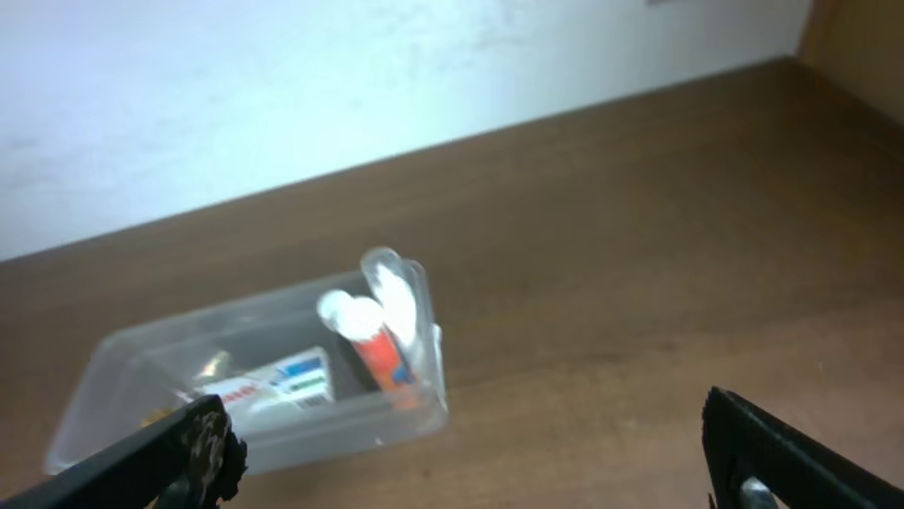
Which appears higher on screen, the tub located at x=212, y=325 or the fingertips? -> the tub located at x=212, y=325
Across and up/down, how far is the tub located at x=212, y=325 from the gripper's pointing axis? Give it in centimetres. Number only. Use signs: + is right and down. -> -23, 18
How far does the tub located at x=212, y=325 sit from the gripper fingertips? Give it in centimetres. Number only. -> 42
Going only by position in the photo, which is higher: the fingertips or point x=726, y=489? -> the fingertips
